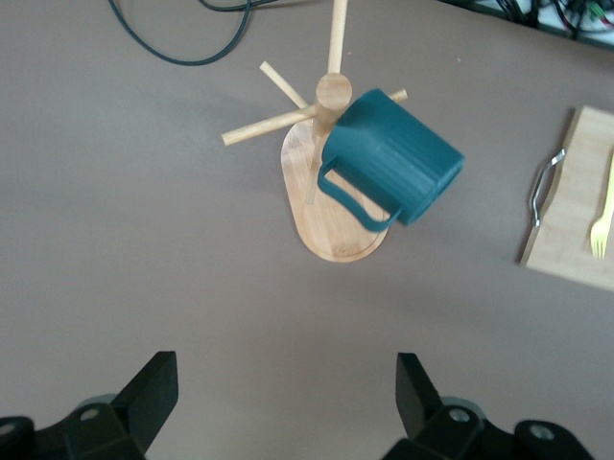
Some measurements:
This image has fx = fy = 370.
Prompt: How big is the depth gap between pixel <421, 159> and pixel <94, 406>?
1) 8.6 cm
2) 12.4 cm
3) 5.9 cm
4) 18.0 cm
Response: 4) 18.0 cm

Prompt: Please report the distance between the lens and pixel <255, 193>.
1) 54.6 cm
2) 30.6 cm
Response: 1) 54.6 cm

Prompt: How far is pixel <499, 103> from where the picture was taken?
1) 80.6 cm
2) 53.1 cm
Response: 2) 53.1 cm

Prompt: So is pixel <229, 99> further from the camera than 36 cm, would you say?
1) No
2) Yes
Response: 2) Yes

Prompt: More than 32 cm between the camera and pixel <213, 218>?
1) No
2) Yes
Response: 2) Yes

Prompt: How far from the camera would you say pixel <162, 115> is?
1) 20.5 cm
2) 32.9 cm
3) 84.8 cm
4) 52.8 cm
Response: 4) 52.8 cm

